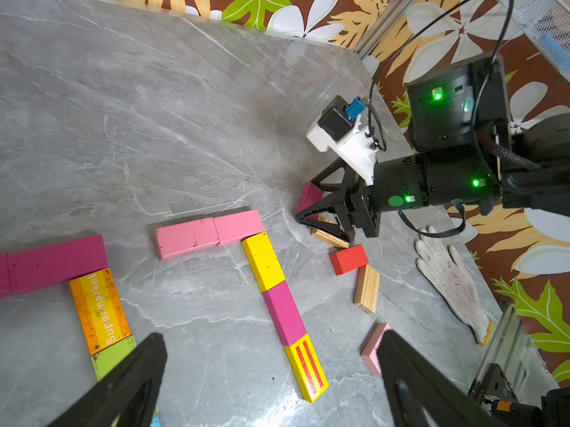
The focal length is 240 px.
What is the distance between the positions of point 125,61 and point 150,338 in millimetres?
341

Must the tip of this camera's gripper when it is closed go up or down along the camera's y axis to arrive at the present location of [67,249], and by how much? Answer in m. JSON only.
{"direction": "up", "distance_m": 0.021}

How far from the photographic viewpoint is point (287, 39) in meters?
0.514

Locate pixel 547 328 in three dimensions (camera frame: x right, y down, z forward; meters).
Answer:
(0.582, 0.240, 0.572)

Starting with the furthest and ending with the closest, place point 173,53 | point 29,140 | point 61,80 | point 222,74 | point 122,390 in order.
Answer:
point 222,74 > point 173,53 > point 61,80 > point 29,140 > point 122,390

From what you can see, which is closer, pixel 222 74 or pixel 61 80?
pixel 61 80

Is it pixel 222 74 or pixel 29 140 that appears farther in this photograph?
pixel 222 74

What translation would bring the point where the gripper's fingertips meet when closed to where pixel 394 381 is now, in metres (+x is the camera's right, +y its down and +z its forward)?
(0.044, 0.006, -0.008)

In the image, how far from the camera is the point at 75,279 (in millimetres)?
189

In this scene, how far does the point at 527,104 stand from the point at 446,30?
23.7 cm

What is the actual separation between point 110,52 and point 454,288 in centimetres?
67.3

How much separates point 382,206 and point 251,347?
209 millimetres

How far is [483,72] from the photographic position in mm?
197

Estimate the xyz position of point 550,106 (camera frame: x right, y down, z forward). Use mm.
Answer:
(511, -195, 492)

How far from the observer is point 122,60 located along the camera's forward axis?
290 mm

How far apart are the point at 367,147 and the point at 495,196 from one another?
12.3 cm

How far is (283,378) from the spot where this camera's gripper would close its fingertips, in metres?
0.206

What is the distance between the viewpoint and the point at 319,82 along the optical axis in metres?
0.519

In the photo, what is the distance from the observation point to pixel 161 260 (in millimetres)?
233

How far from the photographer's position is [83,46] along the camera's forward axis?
26.9 cm

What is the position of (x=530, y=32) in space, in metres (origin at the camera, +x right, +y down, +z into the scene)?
(0.406, -0.282, 0.419)

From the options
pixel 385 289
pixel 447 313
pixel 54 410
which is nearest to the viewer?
pixel 54 410

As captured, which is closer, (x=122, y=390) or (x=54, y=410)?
(x=122, y=390)

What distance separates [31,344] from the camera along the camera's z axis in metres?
0.170

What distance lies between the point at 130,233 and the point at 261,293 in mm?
153

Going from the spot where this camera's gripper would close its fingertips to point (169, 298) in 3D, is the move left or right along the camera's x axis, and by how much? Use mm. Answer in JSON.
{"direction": "left", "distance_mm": 108}

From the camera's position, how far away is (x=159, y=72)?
12.32 inches
